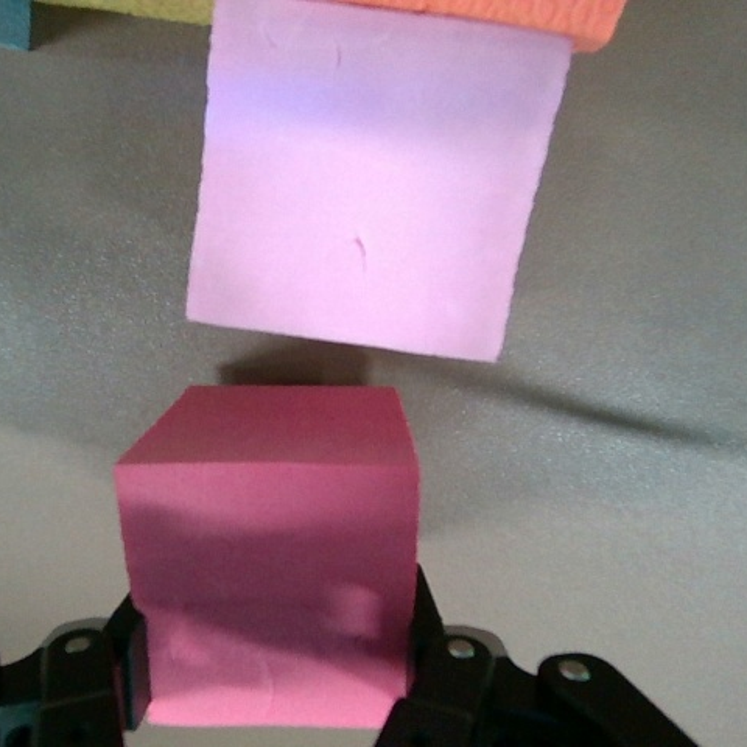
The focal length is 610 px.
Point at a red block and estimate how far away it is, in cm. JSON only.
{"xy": [263, 547], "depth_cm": 12.0}
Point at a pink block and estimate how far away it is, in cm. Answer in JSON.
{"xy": [368, 187], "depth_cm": 11.0}
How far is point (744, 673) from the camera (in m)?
0.21
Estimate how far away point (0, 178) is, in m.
0.17
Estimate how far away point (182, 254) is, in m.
0.17
